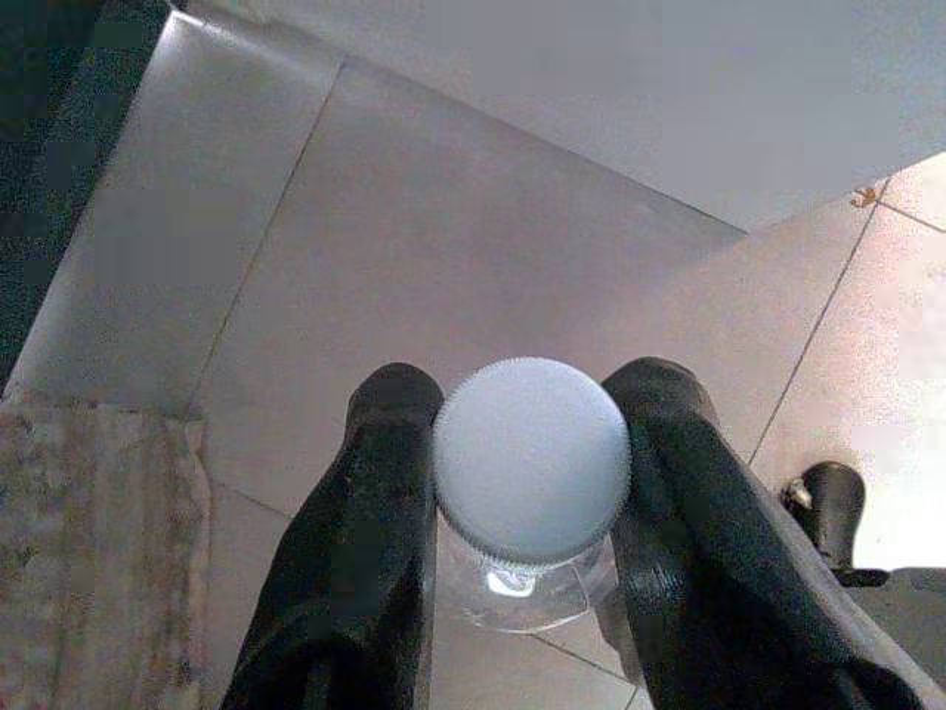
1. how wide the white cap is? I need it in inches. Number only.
1.0
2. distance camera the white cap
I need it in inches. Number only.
3.1
